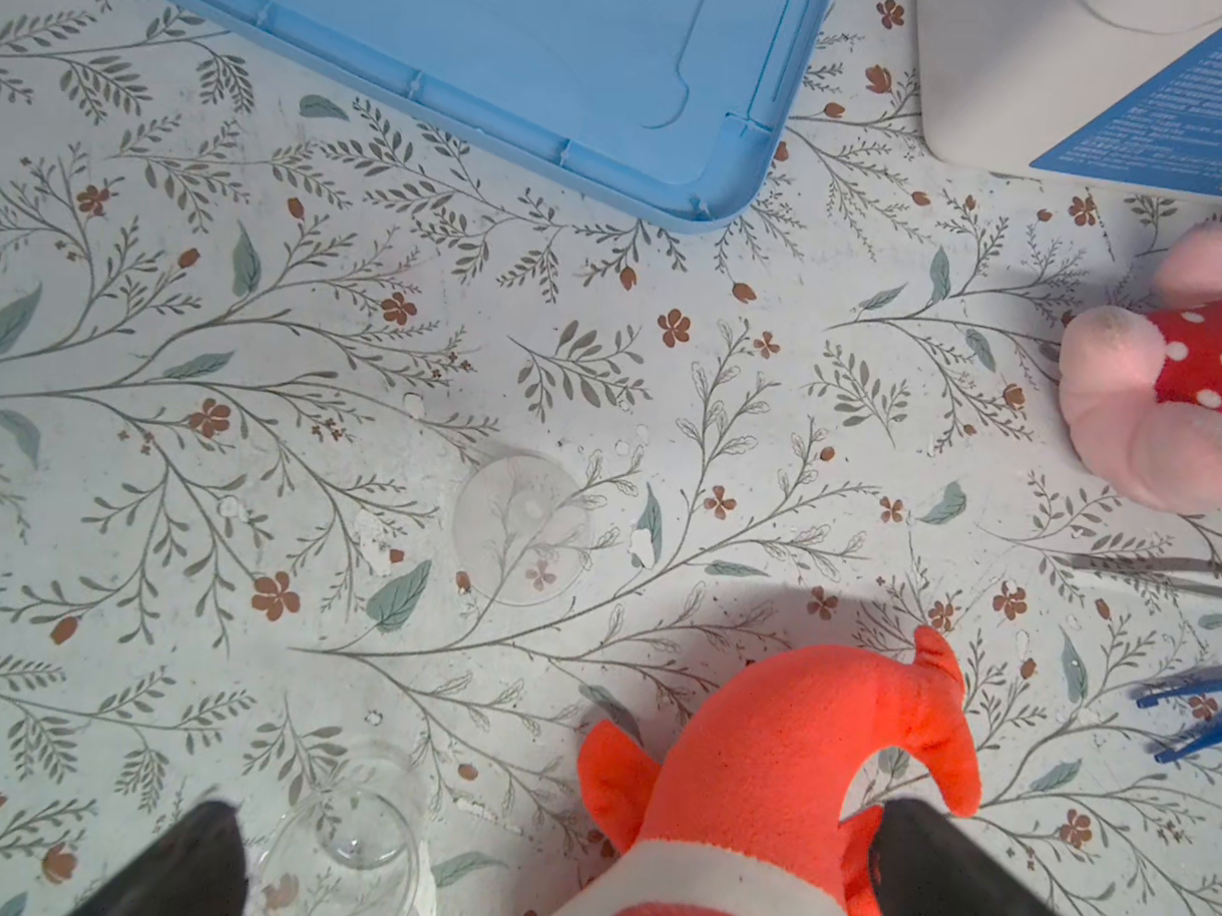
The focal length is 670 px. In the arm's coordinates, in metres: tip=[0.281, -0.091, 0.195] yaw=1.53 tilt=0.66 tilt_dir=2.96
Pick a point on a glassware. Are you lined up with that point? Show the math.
Glassware: pixel (341, 860)
Spot straight below the gripper: (512, 675)
Error right in the picture ≈ -0.065 m
Error up in the picture ≈ -0.064 m
Picture right, in the arm's axes = (cos(yaw), sin(yaw)) = (cos(1.53), sin(1.53)) = (0.041, 0.999)
Picture up, in the arm's axes = (-sin(yaw), cos(yaw)) = (-0.999, 0.041)
Move = error right × picture right + error up × picture up = -0.065 × (0.041, 0.999) + (-0.064) × (-0.999, 0.041) = (0.061, -0.068) m
New position = tip + move = (0.281, -0.091) + (0.061, -0.068) = (0.342, -0.159) m
Distance to move = √(0.061² + (-0.068)²) = 0.091 m
Lined up (within 0.02 m)? 0.091 ≥ 0.02, so no
